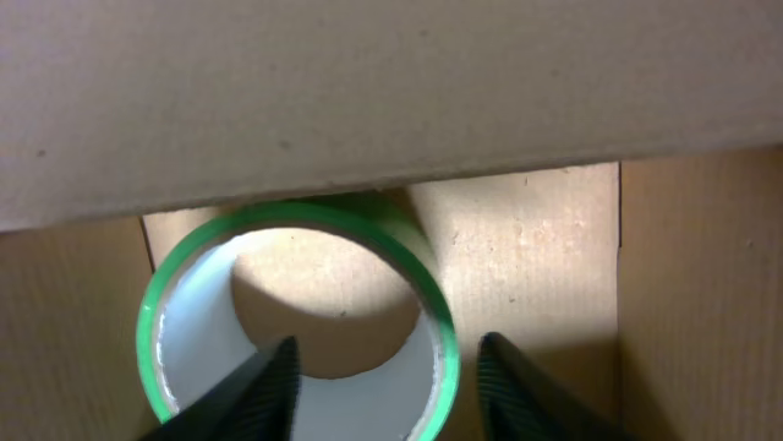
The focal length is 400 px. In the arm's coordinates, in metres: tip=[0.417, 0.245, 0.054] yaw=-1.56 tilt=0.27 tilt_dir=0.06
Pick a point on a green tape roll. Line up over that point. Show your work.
Green tape roll: pixel (360, 218)
Where the gripper would land: (390, 280)
Error right in the image ≈ -0.007 m
Error up in the image ≈ 0.034 m
Image right, in the arm's axes = (cos(yaw), sin(yaw)) = (cos(-1.56), sin(-1.56)) = (0.011, -1.000)
Image up, in the arm's axes = (-sin(yaw), cos(yaw)) = (1.000, 0.011)
Move = error right * image right + error up * image up = -0.007 * (0.011, -1.000) + 0.034 * (1.000, 0.011) = (0.034, 0.007) m
New position = tip + move = (0.417, 0.245) + (0.034, 0.007) = (0.451, 0.252) m
Distance to move = sqrt(0.034^2 + 0.007^2) = 0.035 m
Lined up to begin with (within 0.02 m)? 0.035 >= 0.02, so no
